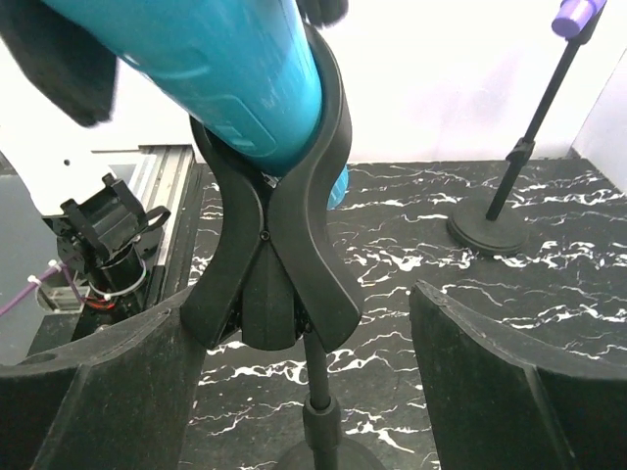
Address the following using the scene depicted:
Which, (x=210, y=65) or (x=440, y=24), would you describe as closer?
(x=210, y=65)

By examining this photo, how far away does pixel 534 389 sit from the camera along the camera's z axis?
64mm

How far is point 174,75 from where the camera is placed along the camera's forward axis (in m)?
0.067

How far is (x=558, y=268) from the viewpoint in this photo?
52.4cm

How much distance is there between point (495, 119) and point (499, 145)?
0.197 feet

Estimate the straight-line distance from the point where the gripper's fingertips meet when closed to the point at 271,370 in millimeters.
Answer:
290

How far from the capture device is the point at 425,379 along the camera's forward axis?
0.127 metres

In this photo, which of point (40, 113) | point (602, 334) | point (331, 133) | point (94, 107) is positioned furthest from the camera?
point (602, 334)

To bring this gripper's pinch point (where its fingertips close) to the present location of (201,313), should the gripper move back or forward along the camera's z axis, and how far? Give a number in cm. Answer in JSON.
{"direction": "back", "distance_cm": 3.2}

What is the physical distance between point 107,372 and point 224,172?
5.9 centimetres

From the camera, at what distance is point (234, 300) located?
0.372ft

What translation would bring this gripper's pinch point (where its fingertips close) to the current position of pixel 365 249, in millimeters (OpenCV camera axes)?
(74, -5, 389)

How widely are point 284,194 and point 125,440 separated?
0.227 ft

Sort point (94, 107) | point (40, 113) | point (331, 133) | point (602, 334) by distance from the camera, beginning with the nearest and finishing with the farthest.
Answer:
1. point (94, 107)
2. point (331, 133)
3. point (40, 113)
4. point (602, 334)

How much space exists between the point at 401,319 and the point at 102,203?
1.149ft

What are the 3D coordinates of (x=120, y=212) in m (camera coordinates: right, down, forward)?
(-0.199, -0.027, 0.393)

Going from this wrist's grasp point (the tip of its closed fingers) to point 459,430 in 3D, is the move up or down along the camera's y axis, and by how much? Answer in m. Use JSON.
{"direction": "down", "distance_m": 0.029}

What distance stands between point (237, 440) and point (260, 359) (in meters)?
0.083

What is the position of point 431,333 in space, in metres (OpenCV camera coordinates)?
(0.037, 0.030, 0.120)

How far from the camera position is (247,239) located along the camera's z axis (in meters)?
0.110

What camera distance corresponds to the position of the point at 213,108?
3.12 inches

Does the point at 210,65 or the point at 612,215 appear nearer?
the point at 210,65

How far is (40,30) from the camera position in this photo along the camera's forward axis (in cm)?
5.5

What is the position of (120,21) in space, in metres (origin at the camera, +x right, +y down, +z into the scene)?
(-0.027, -0.031, 0.054)

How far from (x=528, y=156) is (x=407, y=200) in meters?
0.192

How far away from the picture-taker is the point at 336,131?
10.8cm
